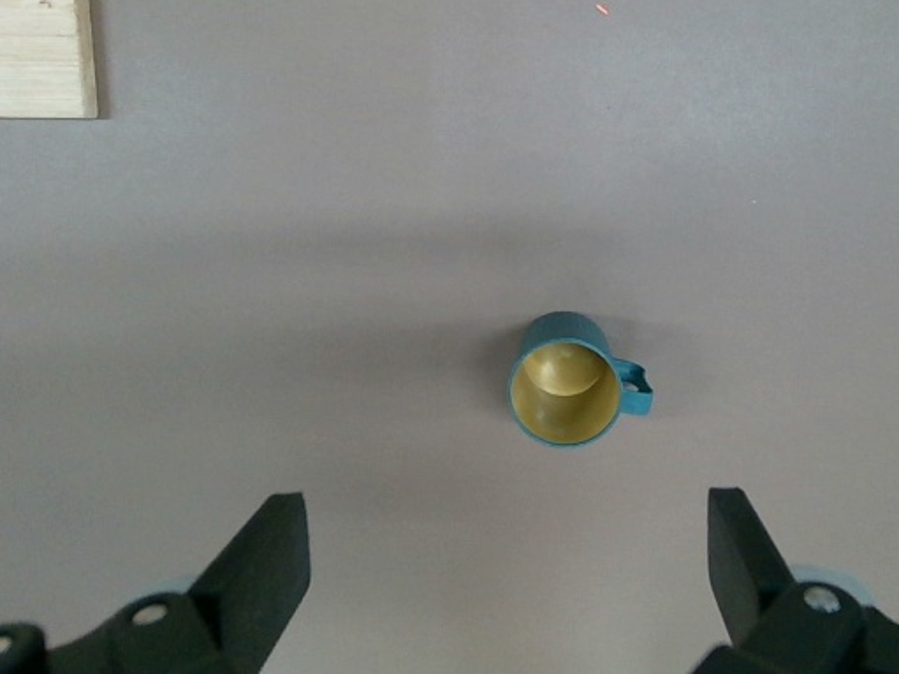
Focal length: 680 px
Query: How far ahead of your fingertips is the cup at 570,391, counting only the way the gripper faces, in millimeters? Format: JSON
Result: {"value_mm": 400}
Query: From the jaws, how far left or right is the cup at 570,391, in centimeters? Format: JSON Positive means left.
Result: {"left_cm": -3.0}
